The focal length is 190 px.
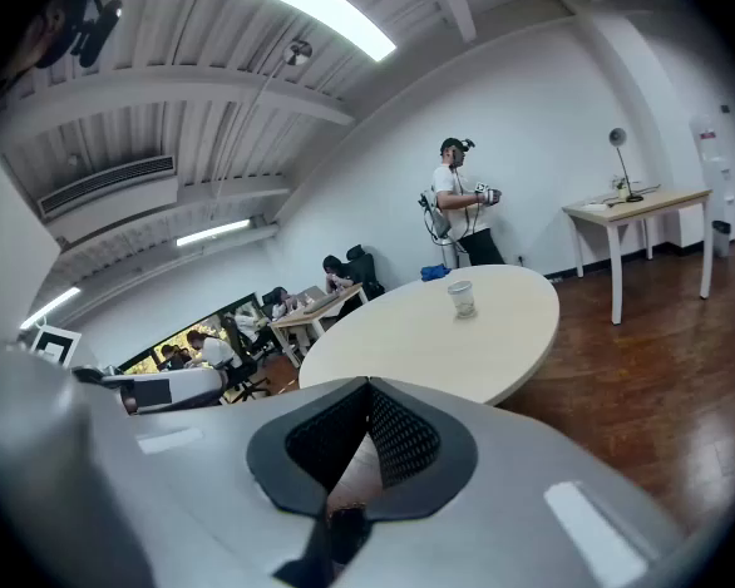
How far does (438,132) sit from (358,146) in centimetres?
92.8

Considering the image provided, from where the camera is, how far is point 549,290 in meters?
0.37

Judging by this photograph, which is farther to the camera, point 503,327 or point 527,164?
point 527,164

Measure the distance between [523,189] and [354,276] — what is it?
181.4cm

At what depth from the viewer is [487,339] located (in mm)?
346

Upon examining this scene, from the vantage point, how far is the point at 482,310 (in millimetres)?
459

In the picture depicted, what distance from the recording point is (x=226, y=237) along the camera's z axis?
2.80 meters

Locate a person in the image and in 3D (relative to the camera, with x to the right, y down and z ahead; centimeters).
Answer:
(460, 199), at (56.4, -57.2, 101.1)

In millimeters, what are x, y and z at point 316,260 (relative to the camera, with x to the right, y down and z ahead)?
(-859, -571, 3129)

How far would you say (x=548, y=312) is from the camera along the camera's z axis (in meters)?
0.31

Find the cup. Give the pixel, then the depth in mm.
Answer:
[460,299], 439 mm

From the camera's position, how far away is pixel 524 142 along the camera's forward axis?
3.281ft

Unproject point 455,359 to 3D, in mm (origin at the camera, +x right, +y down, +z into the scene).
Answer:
(172, 128, 341)

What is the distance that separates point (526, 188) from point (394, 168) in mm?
1271

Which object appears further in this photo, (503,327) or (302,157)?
(302,157)

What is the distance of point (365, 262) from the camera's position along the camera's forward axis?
232.7cm

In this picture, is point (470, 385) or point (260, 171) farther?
point (260, 171)

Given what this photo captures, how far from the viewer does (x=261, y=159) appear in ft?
6.51

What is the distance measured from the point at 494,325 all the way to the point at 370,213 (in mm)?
2097
